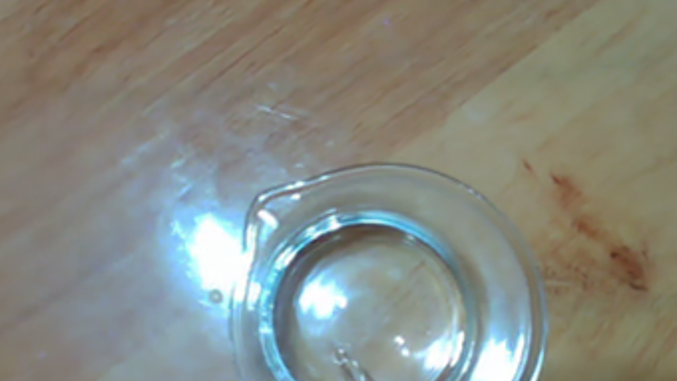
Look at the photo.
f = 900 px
* **the spot at pixel (341,26) distance to camera (inches):** 14
* **line length the spot at pixel (638,128) to the spot at pixel (152,196) (inches):** 7
* **the spot at pixel (638,128) z-depth (inches):** 14
* **range the spot at pixel (341,26) to the spot at pixel (584,198) (inches):** 4
